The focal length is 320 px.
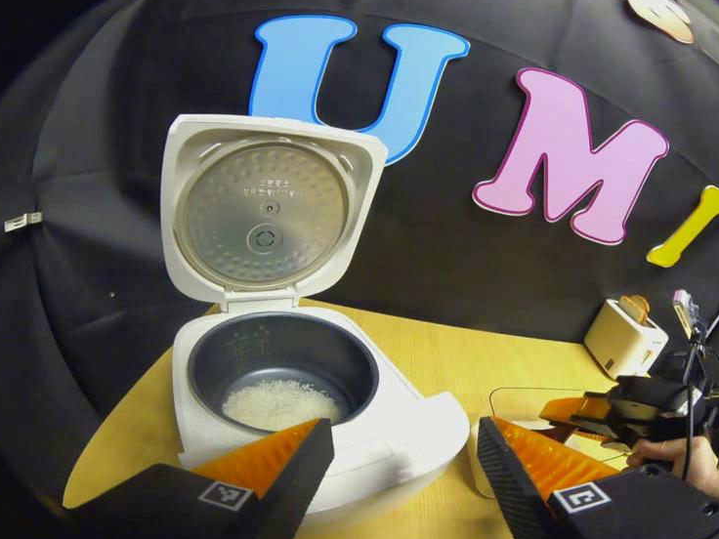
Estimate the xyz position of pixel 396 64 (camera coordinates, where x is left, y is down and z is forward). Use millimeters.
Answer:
(-38, -347, 371)

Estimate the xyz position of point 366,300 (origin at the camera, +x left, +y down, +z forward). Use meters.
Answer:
(-0.015, 0.075, 0.670)

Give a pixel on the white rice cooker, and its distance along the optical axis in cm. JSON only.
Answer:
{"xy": [389, 423], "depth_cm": 20.6}

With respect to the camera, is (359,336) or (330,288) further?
(330,288)

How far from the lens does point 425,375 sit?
53.5 cm

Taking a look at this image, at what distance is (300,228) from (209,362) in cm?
20.7

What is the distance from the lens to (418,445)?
0.614 ft

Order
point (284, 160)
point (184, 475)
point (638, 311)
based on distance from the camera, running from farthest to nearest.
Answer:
point (638, 311) → point (284, 160) → point (184, 475)

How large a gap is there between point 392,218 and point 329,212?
0.19 m

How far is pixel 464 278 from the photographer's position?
0.60 metres

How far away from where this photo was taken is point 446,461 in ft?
0.57

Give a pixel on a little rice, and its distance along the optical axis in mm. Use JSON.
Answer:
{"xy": [279, 403], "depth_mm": 365}

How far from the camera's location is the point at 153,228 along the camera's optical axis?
572mm

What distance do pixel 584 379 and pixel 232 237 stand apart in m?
0.78

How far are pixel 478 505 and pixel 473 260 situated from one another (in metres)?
0.48

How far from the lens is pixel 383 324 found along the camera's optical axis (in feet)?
2.24

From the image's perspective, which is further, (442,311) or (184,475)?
(442,311)

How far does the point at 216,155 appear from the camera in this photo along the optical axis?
0.26m

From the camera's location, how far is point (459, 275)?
0.60m
